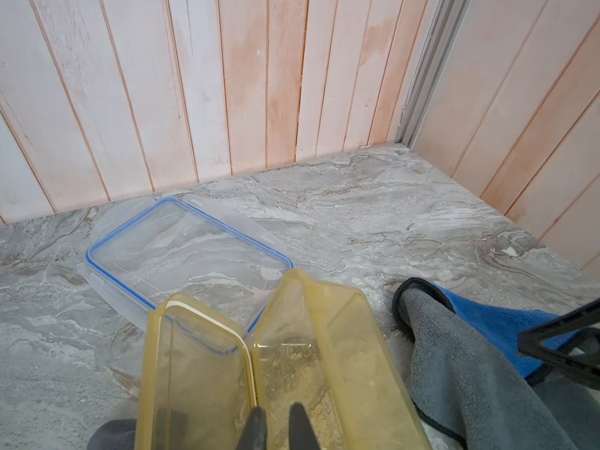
**Question:** Euclidean distance, fingertips → the blue-rimmed lid? Report lengths in centimeters.
**Answer:** around 31.8 cm

**Question:** How far forward is the blue cloth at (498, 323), measured from the fingertips along where the gripper points? Report lengths in centimeters.
**Answer:** around 18.5 cm

**Question:** So is the blue cloth left of the fingers, or right of them?
**Answer:** right

